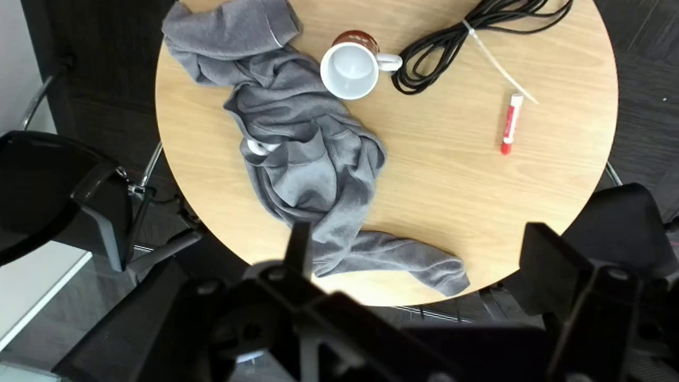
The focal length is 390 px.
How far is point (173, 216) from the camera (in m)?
1.97
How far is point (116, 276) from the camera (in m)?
2.44
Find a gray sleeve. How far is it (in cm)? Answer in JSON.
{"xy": [402, 259], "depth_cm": 89.3}
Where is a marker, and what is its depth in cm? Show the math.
Location: (511, 125)
Edge pixels: (503, 154), (517, 94)
Size in pixels = sqrt((517 - 503)^2 + (154 - 94)^2) = 62 px
Real size: about 11.7 cm
Distance from the camera = focal length * real size / size in pixels = 390 * 11.7 / 62 = 73.6 cm
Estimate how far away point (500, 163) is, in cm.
78.2
